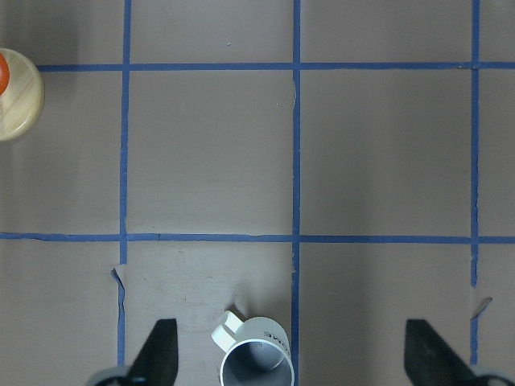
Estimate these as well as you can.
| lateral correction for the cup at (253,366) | left |
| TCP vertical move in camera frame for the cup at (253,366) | down |
